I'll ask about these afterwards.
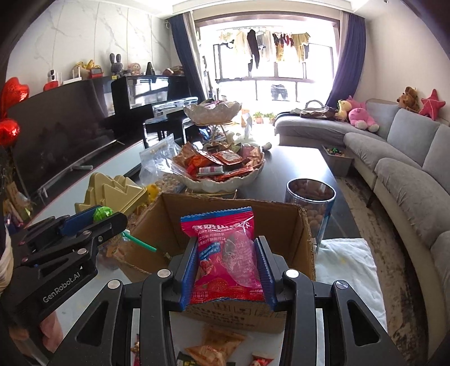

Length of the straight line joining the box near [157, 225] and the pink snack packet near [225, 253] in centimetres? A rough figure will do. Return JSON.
{"value_cm": 22}
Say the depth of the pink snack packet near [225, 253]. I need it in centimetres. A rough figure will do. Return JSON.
{"value_cm": 10}
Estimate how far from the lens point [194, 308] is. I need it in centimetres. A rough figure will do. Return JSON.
{"value_cm": 18}
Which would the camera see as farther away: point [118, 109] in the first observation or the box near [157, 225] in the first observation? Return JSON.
{"value": "point [118, 109] in the first observation"}
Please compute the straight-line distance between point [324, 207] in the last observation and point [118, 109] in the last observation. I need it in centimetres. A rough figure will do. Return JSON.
{"value_cm": 197}
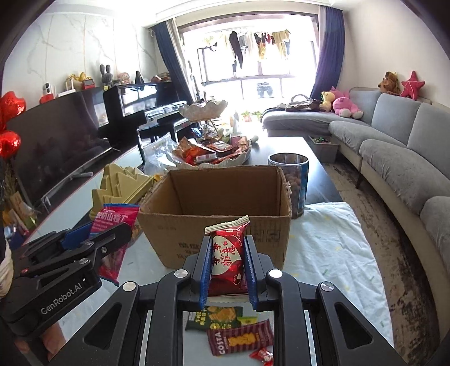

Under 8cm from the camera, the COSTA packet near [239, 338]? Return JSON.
{"value": false}
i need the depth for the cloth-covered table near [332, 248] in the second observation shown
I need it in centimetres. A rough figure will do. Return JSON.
{"value_cm": 31}
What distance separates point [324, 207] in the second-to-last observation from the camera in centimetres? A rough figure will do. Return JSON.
{"value_cm": 26}
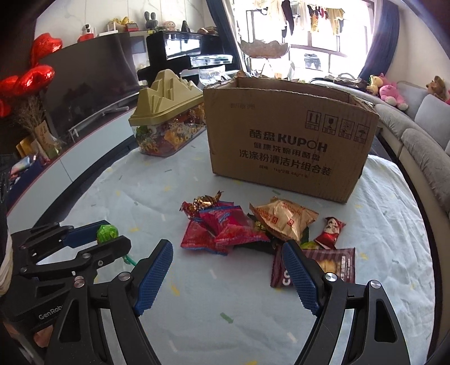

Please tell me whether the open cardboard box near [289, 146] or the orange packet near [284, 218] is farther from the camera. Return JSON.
{"value": "open cardboard box"}
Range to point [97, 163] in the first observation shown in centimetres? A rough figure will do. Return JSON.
{"value_cm": 110}
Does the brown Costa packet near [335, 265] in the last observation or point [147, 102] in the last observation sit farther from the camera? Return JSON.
{"value": "point [147, 102] in the last observation"}
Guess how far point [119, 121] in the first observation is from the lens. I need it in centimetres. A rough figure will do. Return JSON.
{"value_cm": 149}
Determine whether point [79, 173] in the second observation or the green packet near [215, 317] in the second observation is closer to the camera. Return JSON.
{"value": "green packet near [215, 317] in the second observation"}
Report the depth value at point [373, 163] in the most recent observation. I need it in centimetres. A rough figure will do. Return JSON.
{"value_cm": 30}
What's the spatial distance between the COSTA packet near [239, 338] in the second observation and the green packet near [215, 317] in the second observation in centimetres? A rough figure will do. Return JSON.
{"value_cm": 5}
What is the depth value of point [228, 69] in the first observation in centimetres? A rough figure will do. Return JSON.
{"value_cm": 334}
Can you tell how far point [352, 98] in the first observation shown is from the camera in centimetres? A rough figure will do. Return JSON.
{"value_cm": 174}
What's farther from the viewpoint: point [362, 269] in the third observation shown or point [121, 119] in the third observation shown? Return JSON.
{"value": "point [121, 119] in the third observation shown"}
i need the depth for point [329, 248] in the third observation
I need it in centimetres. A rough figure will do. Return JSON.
{"value_cm": 17}
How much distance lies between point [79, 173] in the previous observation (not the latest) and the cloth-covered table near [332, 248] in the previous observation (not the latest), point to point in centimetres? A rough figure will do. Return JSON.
{"value_cm": 177}
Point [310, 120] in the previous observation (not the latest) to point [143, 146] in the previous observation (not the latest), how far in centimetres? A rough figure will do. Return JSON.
{"value_cm": 189}
